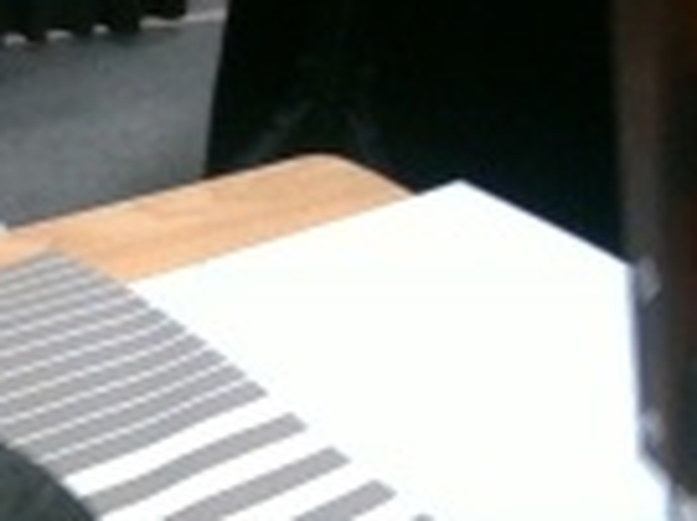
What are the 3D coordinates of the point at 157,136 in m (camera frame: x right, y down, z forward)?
(-0.386, -0.249, 2.234)

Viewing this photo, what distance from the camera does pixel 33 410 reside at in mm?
408

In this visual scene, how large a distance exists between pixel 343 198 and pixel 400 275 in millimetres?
120

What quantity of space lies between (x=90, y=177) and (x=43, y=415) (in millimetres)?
1655

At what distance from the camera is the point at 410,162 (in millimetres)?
1538

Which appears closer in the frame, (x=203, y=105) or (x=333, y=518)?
(x=333, y=518)

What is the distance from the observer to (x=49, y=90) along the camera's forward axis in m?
2.326

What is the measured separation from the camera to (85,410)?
41.5 cm

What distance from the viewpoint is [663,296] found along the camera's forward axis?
0.577 ft

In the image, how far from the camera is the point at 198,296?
1.665ft

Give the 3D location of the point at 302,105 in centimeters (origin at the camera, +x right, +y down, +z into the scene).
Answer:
(-7.5, -22.6, 168.1)

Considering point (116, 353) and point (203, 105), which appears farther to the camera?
point (203, 105)

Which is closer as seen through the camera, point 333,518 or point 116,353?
point 333,518

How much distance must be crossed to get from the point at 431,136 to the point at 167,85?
114.1 cm

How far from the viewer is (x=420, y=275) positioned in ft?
1.867

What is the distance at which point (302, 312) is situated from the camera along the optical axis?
0.515m

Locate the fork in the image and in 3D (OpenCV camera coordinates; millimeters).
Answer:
(678, 219), at (45, -5, 171)

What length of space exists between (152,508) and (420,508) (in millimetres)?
99
